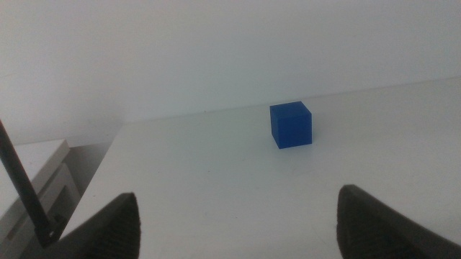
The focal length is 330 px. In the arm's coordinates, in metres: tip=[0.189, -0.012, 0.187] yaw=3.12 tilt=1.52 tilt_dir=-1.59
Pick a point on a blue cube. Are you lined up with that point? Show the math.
Blue cube: pixel (290, 114)
Where the gripper would land if it went straight down: below the image
Gap right in the image ~ 0.071 m
Gap up in the image ~ 0.342 m
Image right, in the arm's axes = (cos(yaw), sin(yaw)) = (cos(3.12), sin(3.12)) = (-1.000, 0.022)
Image up, in the arm's axes = (-sin(yaw), cos(yaw)) = (-0.022, -1.000)
Move = gap right * image right + gap up * image up = 0.071 * (-1.000, 0.022) + 0.342 * (-0.022, -1.000) = (-0.079, -0.340) m
Goal = tip + move = (0.189, -0.012) + (-0.079, -0.340) = (0.110, -0.352) m
Length of the move = sqrt((-0.079)**2 + (-0.340)**2) = 0.349 m
Lined up (within 0.02 m)? 0.349 >= 0.02, so no
